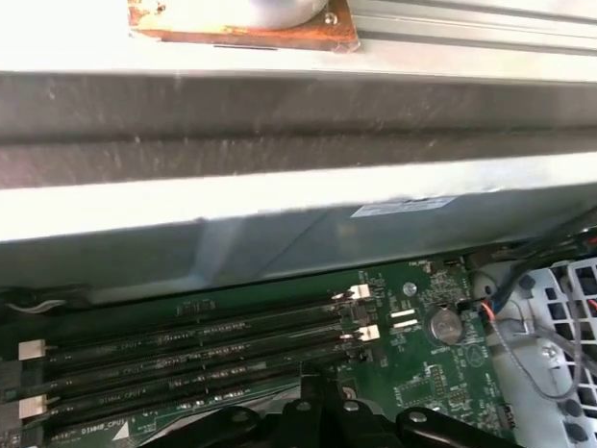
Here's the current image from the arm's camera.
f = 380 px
<question>Please verify whether the lens is less than 10 inches from the point at (426, 411). Yes or no?</question>
<answer>yes</answer>
<question>How far does the point at (450, 391) sit from the point at (426, 411)? Tell me briefly.</question>
<answer>Roughly 4.5 inches in a straight line.</answer>
<question>In terms of distance to the camera, which is greater: the point at (368, 362) or the point at (169, 430)? Tell me briefly.</question>
<answer>The point at (368, 362).</answer>
